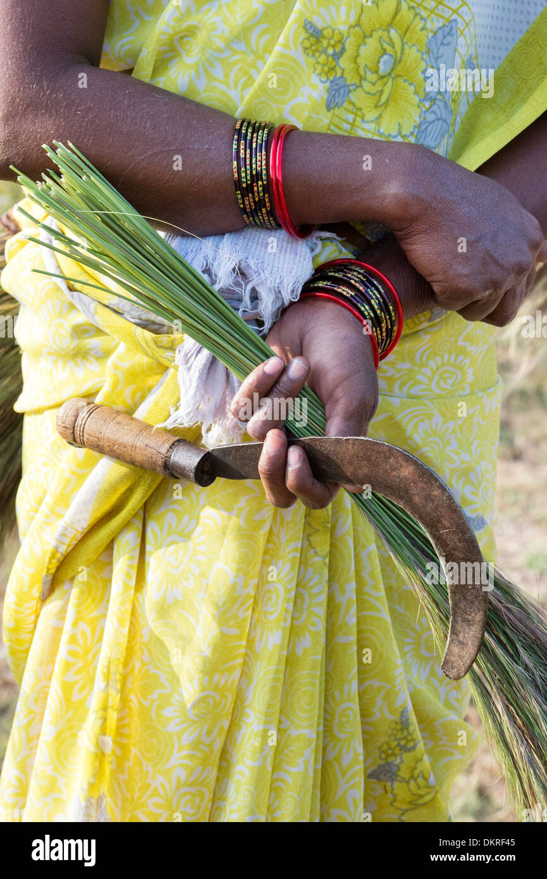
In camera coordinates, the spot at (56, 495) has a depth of 73.0 cm.
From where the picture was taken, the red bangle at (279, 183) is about 65.1 cm away.
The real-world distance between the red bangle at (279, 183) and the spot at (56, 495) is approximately 24.3 cm.
